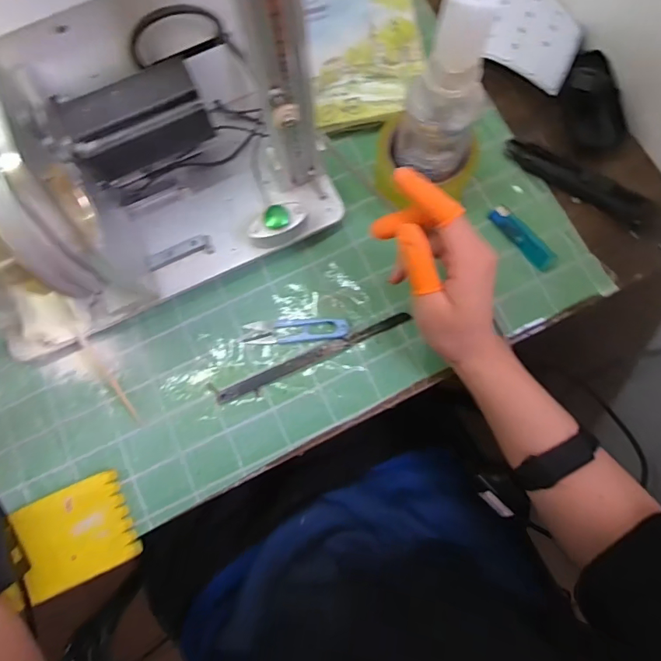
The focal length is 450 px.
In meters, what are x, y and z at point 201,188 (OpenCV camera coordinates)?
(-0.132, -0.146, 0.466)

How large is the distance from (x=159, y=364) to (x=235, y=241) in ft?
0.47

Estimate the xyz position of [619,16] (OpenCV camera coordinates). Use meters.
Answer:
(0.285, -0.310, 0.447)

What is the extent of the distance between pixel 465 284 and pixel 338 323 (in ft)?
0.45

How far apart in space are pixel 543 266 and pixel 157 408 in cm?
40.1

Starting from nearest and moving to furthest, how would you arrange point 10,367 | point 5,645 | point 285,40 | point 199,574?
point 285,40 < point 5,645 < point 10,367 < point 199,574

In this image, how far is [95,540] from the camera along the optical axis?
397 mm

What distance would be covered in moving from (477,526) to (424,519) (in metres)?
0.05

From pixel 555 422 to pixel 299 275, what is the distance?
0.882 ft

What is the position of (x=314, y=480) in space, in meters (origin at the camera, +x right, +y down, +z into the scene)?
(-0.017, 0.163, 0.491)

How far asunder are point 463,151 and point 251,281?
0.24 metres

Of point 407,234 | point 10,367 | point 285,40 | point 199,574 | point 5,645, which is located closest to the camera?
point 285,40

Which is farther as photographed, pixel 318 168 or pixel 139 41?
pixel 318 168

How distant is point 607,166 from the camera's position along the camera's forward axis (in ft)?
1.57

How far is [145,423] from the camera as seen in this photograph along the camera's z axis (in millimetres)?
432

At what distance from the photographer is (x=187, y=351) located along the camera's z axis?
17.57 inches

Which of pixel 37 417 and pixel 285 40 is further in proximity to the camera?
pixel 37 417

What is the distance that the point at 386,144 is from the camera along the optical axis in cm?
43.6

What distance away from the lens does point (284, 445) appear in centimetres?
42.2

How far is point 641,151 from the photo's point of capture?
477 mm

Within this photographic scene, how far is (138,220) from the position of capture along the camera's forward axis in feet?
1.49

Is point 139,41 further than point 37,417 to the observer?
No

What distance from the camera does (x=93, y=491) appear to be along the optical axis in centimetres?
40.7
